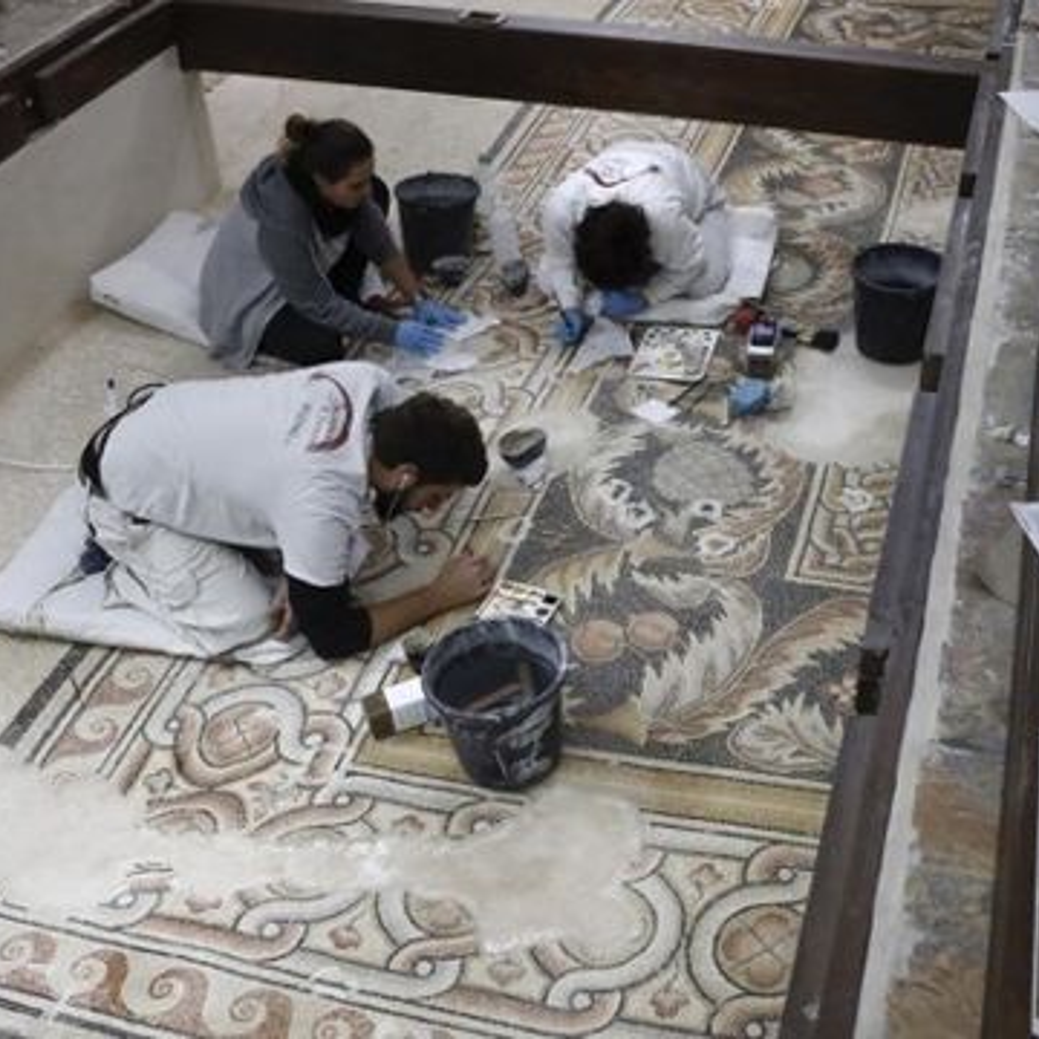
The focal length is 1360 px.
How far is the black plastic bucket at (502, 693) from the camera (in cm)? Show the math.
Edge pixels: (494, 617), (494, 790)
Physical size ≈ 28.8 cm
Size in the image = 790 − 617 = 173 px
Distance = focal length × physical size / size in the image = 1360 × 28.8 / 173 = 226.4 cm
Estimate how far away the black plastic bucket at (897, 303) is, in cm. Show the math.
Edge pixels: (897, 242), (897, 365)
Physical size ≈ 29.1 cm
Size in the image = 365 − 242 = 123 px
Distance = focal length × physical size / size in the image = 1360 × 29.1 / 123 = 321.8 cm
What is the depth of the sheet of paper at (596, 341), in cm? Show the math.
Edge pixels: (574, 350), (633, 350)
Physical size ≈ 14.3 cm
Size in the image = 633 − 574 = 59 px
Distance = focal length × physical size / size in the image = 1360 × 14.3 / 59 = 329.6 cm
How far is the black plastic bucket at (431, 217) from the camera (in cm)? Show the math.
Edge pixels: (433, 171), (433, 274)
Physical size ≈ 27.6 cm
Size in the image = 274 − 171 = 103 px
Distance = focal length × physical size / size in the image = 1360 × 27.6 / 103 = 364.4 cm
